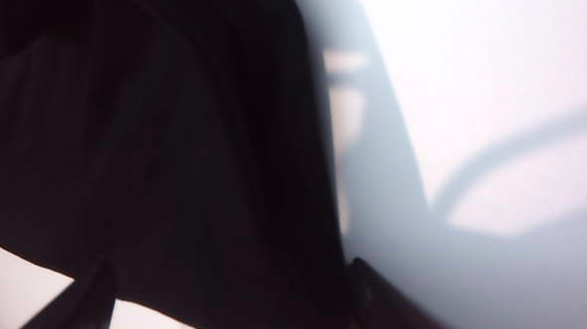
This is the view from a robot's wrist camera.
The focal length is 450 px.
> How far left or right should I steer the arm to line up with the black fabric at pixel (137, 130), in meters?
0.040 meters left.
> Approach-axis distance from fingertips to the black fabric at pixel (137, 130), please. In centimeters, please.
6.2 centimeters.
